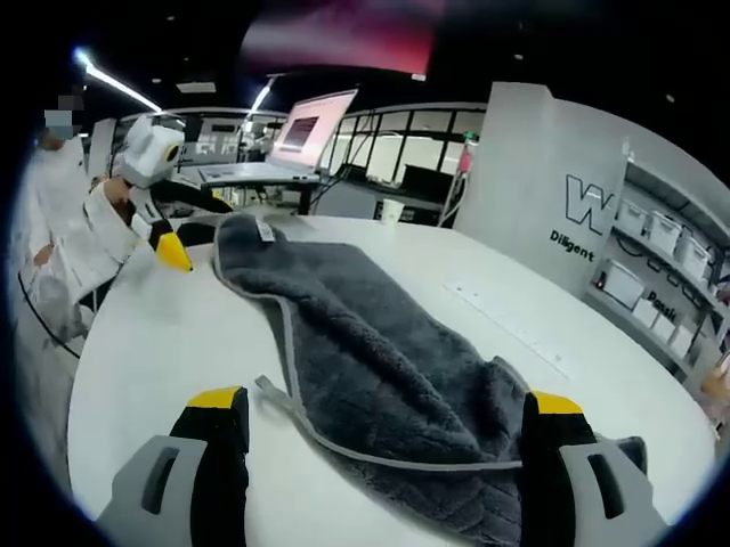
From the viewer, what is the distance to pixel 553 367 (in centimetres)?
27.8

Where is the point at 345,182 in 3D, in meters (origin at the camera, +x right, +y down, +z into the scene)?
(-0.360, -1.114, 2.480)

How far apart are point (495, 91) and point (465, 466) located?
3.35 metres

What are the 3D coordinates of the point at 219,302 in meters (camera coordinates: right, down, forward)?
(-0.190, 0.022, 0.245)

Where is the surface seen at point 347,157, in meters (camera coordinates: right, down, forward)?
(-0.757, -3.139, 5.394)

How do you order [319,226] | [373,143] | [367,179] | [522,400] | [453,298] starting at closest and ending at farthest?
[522,400] → [453,298] → [319,226] → [367,179] → [373,143]

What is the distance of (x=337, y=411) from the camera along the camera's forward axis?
0.517 ft

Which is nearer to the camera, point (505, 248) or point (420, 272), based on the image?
point (420, 272)

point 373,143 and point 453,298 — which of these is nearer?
point 453,298

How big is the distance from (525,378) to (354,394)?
0.22 metres

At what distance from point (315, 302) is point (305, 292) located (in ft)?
0.08

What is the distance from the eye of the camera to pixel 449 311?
14.36 inches

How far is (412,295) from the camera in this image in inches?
14.93

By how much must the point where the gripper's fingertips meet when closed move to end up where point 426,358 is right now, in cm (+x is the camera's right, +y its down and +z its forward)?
(3.8, 2.0, 10.7)

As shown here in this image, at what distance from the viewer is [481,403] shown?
18.2 cm

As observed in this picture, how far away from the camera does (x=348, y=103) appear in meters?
0.45

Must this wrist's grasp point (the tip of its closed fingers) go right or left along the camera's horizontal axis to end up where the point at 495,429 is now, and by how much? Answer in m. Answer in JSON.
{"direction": "right", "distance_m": 0.085}

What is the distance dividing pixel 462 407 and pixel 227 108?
22.586ft

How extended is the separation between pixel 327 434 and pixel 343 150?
6485 mm

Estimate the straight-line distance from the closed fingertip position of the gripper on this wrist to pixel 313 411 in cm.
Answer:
7.7

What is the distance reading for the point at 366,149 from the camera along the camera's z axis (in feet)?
15.98

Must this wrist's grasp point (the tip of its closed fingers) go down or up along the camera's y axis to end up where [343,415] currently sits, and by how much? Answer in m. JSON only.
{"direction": "down", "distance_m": 0.040}

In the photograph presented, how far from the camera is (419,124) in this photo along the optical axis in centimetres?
368.7

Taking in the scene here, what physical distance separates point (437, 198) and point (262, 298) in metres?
3.08

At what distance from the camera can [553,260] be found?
2.00m

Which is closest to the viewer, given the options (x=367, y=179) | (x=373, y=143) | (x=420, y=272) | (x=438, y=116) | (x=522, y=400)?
(x=522, y=400)

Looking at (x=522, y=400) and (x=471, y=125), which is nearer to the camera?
(x=522, y=400)
